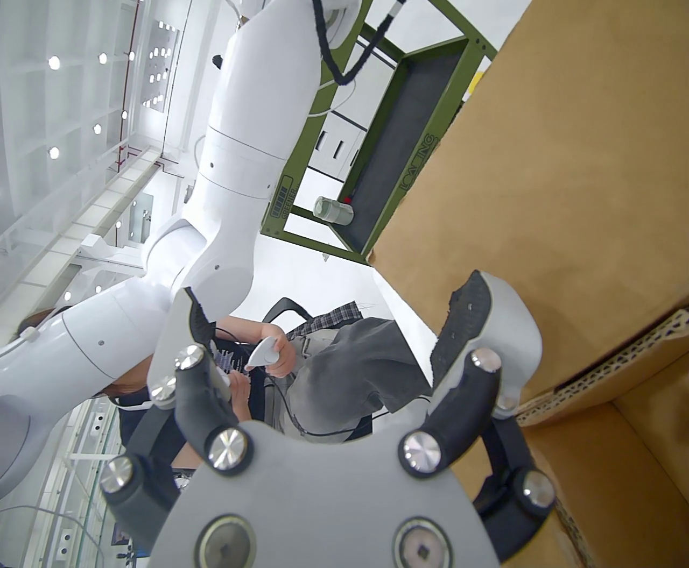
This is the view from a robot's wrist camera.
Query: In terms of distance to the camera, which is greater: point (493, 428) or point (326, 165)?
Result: point (326, 165)
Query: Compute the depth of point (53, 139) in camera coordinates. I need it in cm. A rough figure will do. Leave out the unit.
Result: 393
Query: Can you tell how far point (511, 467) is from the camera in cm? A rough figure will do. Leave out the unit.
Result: 7
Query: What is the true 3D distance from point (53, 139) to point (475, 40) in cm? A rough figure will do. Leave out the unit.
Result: 626
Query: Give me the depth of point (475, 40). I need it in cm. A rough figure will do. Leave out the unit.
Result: 59
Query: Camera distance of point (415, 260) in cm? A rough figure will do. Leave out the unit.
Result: 17
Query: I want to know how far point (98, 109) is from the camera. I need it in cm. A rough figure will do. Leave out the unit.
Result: 464
